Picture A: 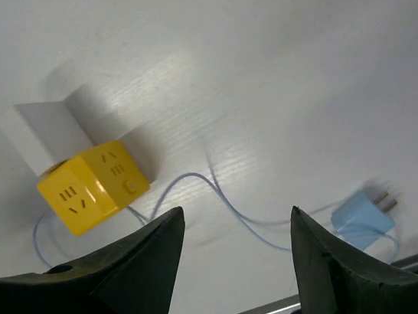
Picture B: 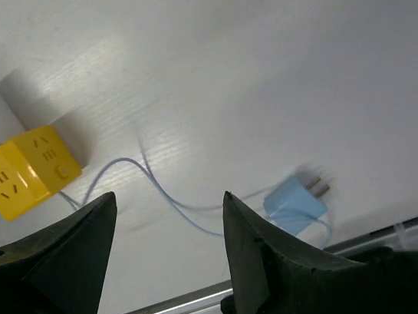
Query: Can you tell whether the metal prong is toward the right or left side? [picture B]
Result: right
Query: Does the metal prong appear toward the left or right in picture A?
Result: right
